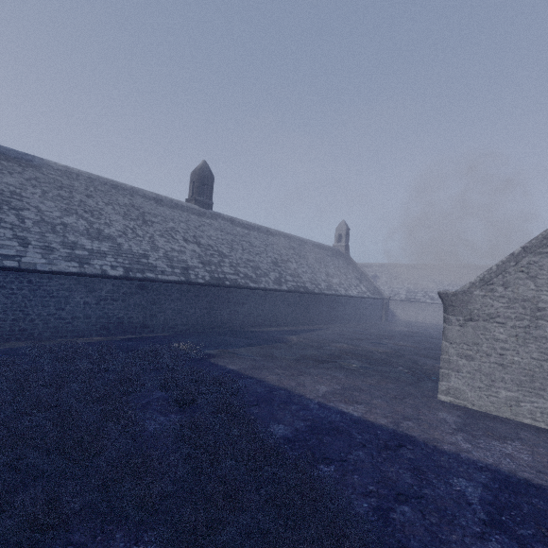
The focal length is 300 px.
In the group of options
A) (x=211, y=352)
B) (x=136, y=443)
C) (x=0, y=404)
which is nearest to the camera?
(x=136, y=443)

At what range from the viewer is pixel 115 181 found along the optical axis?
20078 mm

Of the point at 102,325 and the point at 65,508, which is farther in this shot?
the point at 102,325

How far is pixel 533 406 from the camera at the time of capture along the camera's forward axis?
25.8 feet

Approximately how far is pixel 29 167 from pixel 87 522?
740 inches

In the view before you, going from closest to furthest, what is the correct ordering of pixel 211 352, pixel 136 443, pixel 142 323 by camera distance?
1. pixel 136 443
2. pixel 211 352
3. pixel 142 323

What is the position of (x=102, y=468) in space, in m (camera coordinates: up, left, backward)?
(-2.62, 2.31, -4.00)

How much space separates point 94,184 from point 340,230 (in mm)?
30936

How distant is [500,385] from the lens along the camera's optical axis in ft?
27.3

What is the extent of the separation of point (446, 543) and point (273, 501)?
7.20 ft

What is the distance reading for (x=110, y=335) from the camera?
14080 millimetres

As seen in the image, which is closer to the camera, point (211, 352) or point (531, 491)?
point (531, 491)

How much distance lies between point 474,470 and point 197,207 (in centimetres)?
2355

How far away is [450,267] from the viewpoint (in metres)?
47.0

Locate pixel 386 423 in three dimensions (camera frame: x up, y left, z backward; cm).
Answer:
(-353, -265, -709)

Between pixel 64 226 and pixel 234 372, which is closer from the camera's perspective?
pixel 234 372

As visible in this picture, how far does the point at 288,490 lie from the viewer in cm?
399

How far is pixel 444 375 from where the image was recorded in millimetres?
9182

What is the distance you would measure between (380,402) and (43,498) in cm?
764

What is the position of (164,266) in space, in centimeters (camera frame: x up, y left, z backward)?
(37, 603, -1662)

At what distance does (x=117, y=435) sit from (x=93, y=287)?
34.7 ft

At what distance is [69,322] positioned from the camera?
12.8 meters

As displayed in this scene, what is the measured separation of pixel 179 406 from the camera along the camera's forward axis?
678 centimetres
